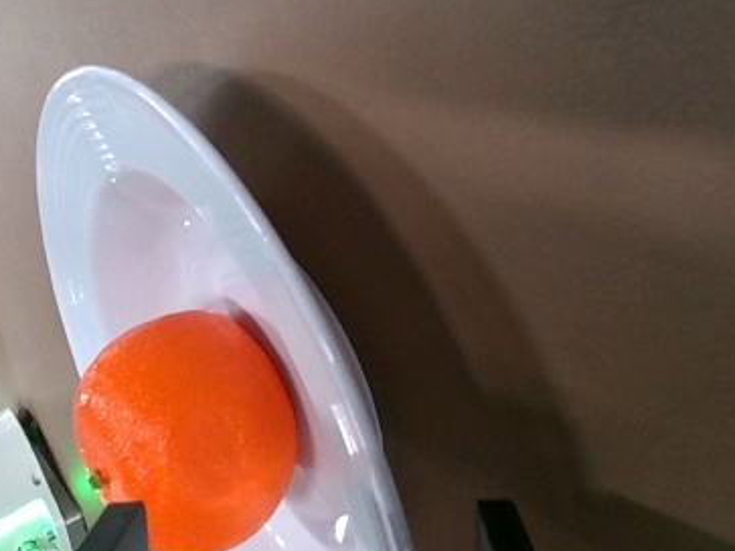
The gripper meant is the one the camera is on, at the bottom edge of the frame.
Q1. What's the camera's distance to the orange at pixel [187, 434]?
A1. 21.2 centimeters

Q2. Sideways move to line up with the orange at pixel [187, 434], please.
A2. 3.6 centimeters left

